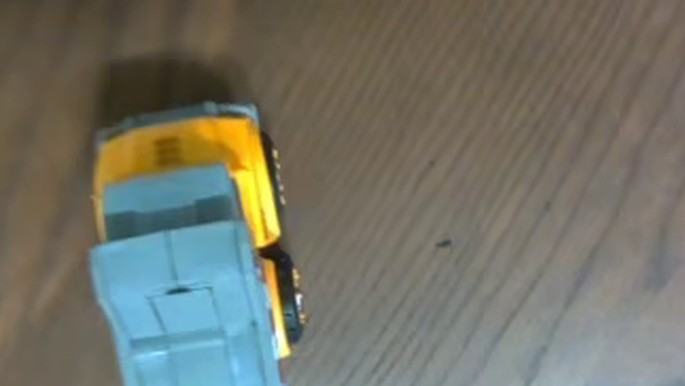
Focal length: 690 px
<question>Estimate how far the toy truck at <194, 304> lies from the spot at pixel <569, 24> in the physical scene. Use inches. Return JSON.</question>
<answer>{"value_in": 6.5}</answer>
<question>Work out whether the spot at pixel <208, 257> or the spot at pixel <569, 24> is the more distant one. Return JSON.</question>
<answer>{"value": "spot at pixel <569, 24>"}</answer>
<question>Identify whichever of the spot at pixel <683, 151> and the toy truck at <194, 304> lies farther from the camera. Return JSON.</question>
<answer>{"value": "spot at pixel <683, 151>"}</answer>
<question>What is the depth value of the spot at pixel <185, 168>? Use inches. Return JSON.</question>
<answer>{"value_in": 7.6}</answer>
